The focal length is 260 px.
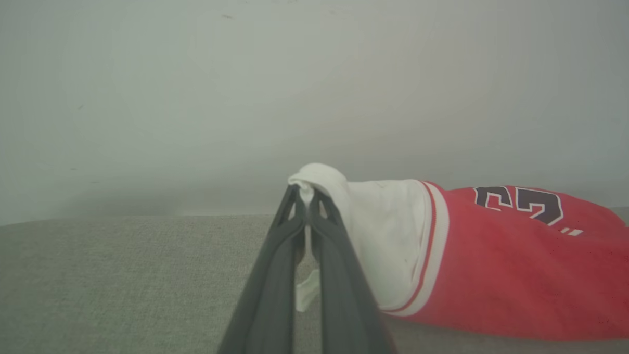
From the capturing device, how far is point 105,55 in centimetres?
31.7

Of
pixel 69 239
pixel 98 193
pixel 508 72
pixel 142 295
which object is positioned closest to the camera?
pixel 142 295

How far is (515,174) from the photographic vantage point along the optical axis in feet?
1.505

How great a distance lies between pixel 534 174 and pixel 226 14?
22.69 inches

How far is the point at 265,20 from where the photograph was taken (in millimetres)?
295

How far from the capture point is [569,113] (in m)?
0.378

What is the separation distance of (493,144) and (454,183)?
0.095 meters

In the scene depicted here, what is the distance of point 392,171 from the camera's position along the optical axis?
0.447 meters

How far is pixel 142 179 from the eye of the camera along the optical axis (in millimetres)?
414

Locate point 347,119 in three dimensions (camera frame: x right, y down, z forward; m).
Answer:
(0.050, -0.087, 0.382)

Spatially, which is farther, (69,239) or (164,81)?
(164,81)

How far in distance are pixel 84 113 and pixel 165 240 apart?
0.296m

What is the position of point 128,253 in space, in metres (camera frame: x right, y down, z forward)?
(-0.158, 0.065, 0.216)

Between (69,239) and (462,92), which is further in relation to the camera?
(462,92)

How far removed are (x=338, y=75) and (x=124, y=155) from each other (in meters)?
0.359

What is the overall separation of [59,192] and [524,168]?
80.6cm

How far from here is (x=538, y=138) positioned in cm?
40.8

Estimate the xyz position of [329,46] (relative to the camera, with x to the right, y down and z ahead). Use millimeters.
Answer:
(19, -166, 314)

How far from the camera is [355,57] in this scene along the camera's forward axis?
323 mm

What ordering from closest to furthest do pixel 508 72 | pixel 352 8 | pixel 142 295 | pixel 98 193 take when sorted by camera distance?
pixel 142 295 → pixel 352 8 → pixel 508 72 → pixel 98 193

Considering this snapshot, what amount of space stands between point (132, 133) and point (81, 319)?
0.991 ft

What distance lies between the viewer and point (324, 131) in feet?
1.295
